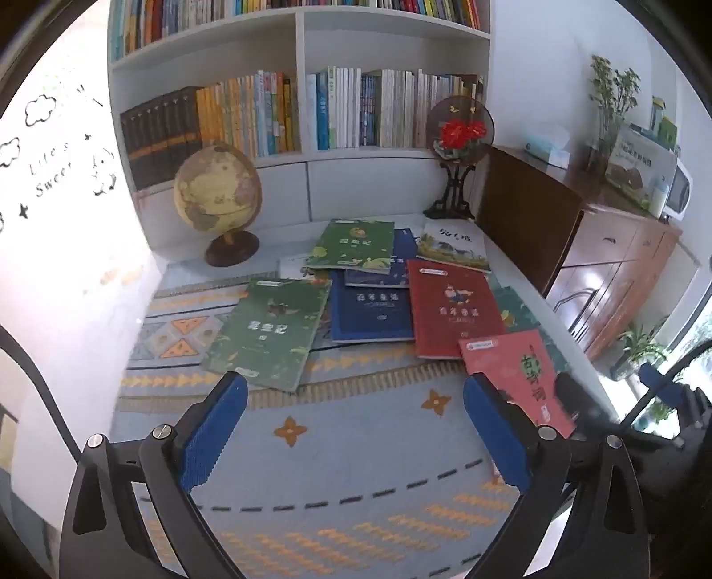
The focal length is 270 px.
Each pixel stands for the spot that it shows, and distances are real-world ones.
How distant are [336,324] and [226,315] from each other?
0.684 ft

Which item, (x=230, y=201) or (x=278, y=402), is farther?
(x=230, y=201)

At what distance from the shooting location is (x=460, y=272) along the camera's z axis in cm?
52.8

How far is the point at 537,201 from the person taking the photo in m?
0.513

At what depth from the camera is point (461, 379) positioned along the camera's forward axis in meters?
0.375

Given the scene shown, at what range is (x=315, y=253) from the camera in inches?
22.39

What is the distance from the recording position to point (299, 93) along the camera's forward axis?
49.0 cm

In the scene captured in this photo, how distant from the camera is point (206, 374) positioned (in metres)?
0.372

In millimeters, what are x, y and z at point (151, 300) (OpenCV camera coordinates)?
(-450, 7, 492)

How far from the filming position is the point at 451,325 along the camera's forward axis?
0.427 m

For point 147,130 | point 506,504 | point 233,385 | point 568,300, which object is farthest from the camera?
point 568,300

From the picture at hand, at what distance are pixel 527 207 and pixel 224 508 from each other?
2.709ft

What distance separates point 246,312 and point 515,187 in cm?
69.8

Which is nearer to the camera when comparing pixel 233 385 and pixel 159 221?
pixel 233 385

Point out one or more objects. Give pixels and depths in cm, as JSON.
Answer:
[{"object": "red book", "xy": [454, 307], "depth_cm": 45.5}, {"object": "globe", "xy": [218, 192], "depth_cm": 43.8}, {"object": "white bookshelf", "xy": [303, 89], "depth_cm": 48.7}, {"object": "patterned mat", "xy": [356, 446], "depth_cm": 30.6}, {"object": "pink book", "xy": [521, 374], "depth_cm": 35.3}, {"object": "green book", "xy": [272, 330], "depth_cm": 43.3}]

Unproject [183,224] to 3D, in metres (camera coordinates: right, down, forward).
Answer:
(-0.462, -0.199, 0.627)

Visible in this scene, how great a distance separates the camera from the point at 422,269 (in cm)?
52.6

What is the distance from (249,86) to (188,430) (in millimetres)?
709
